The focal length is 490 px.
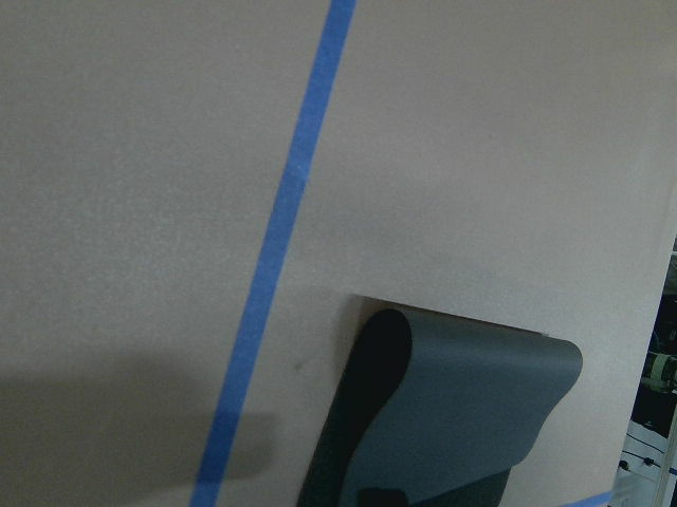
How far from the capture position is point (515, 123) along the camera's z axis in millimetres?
250

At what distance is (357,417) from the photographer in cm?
19.3

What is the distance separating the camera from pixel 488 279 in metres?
0.26

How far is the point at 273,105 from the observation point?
0.529ft

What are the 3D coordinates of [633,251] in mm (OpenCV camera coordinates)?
(227, 0, 375)

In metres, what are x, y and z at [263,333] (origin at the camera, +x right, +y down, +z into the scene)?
(-0.026, 0.029, 0.172)

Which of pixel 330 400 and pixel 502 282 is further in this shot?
pixel 502 282

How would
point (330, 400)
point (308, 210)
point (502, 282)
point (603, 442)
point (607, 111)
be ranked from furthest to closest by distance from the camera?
point (603, 442), point (607, 111), point (502, 282), point (330, 400), point (308, 210)

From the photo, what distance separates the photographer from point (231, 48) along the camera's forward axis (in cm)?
14.9

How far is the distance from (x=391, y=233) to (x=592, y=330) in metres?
0.22

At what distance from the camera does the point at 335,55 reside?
0.17 metres

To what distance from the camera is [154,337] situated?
0.484ft

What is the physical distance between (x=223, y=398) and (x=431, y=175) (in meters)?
0.13

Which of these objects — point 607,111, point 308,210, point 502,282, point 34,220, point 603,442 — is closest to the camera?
point 34,220

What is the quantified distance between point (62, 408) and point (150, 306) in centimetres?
3.5

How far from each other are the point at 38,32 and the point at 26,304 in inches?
2.67

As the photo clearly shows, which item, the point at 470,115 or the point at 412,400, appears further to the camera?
the point at 470,115

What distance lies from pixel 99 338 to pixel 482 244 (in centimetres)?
18.1

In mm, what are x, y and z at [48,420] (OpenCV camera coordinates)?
(-79, 46, 132)

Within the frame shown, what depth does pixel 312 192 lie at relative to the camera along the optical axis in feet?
0.58

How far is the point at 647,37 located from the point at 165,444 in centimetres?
38.6

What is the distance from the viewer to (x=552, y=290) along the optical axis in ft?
0.99

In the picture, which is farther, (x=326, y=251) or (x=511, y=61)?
(x=511, y=61)
